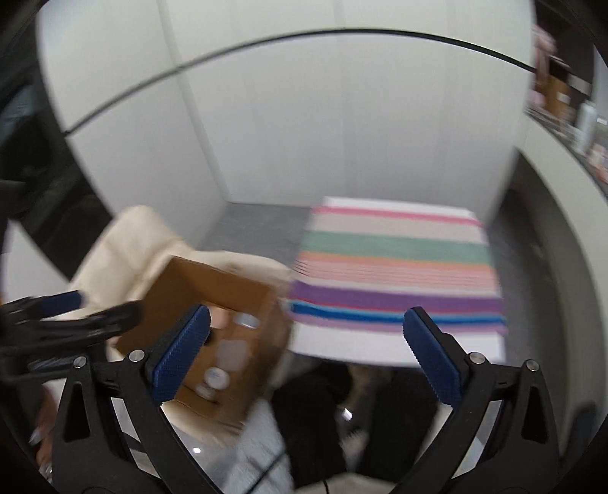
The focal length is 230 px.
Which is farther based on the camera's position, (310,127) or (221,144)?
(221,144)

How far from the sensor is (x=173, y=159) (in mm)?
1092

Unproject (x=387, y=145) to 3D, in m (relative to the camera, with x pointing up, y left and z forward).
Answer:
(0.463, -0.403, 1.035)

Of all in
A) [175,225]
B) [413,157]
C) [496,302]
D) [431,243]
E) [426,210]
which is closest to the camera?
[496,302]

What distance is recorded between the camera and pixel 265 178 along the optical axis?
1421 millimetres

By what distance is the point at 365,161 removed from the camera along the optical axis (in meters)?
1.141

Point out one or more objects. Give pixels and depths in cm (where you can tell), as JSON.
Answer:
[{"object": "striped cloth", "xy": [395, 266], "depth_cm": 60.6}, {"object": "box", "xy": [258, 304]}]

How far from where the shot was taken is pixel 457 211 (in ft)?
2.320

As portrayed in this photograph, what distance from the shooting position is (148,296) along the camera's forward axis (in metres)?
0.461

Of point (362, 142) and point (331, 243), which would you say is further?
point (362, 142)

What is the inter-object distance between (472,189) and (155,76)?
5.876 ft

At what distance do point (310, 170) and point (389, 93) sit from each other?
62.0cm

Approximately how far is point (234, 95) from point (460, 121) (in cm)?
113.0

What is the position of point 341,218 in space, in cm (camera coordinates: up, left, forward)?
(7.1, -12.0, 75.8)

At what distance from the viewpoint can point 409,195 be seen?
121.3 centimetres

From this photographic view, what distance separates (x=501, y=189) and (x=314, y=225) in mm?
1109

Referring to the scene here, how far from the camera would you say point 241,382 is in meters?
0.354

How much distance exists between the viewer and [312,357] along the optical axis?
506 millimetres
